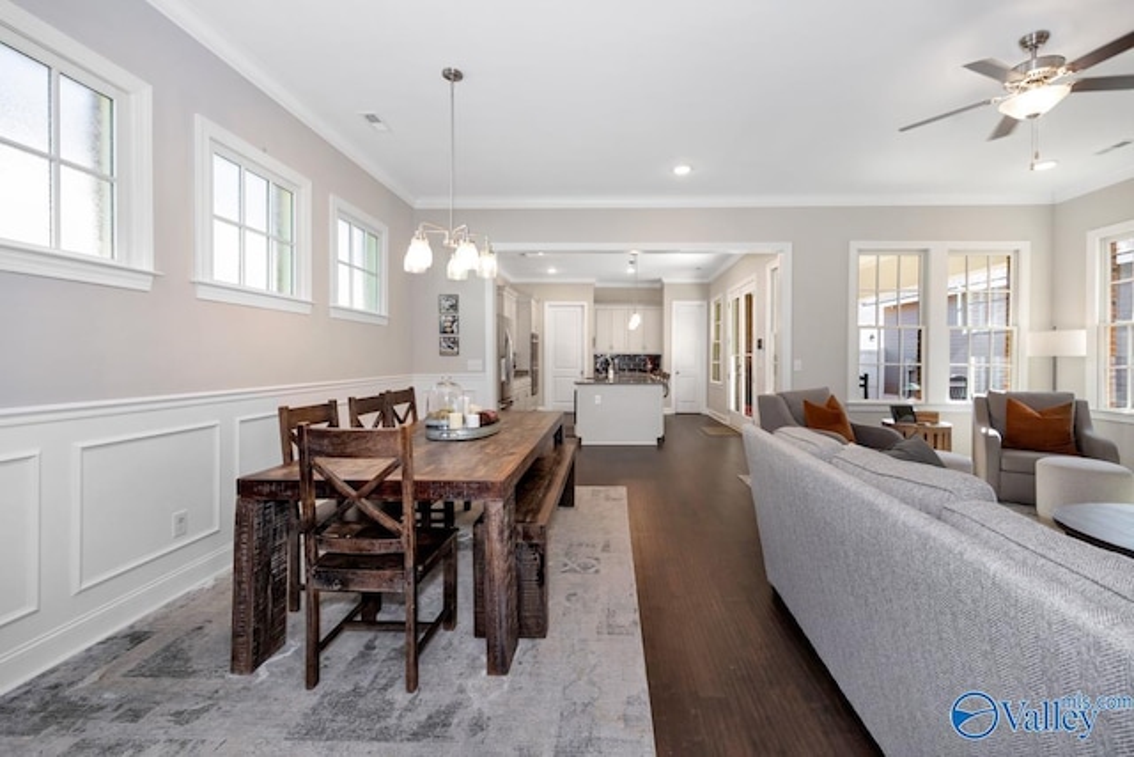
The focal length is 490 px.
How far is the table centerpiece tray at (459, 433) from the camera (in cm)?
249.6
